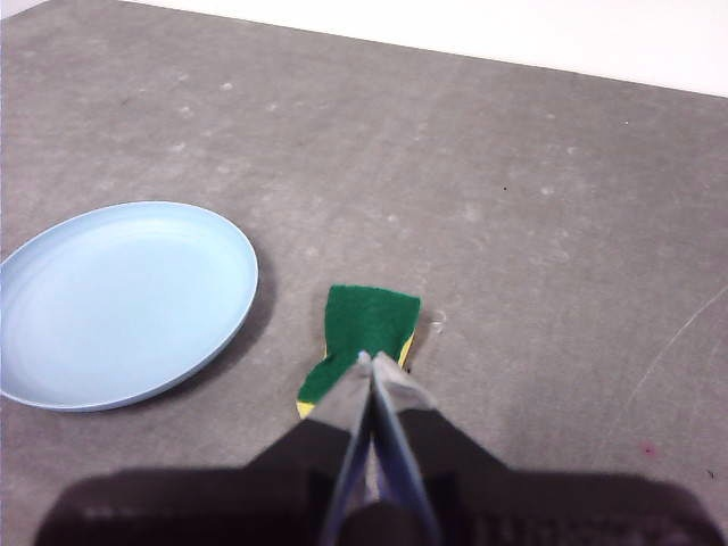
> Who's farther from the camera here, the spot at pixel column 106, row 188 or the spot at pixel column 65, row 17?
the spot at pixel column 65, row 17
> The spot at pixel column 237, row 339 is how far from the camera?
about 15.0 inches
> Estimate the distance that separates the spot at pixel column 498, row 141 and the spot at pixel column 282, row 287.
about 12.0 inches
> What distance is the spot at pixel column 498, row 141 from the camera at?
about 22.4 inches
> Where along the depth axis is the spot at pixel column 84, row 225, counting from the camera?
about 17.1 inches
> distance camera the spot at pixel column 282, row 287
about 16.5 inches
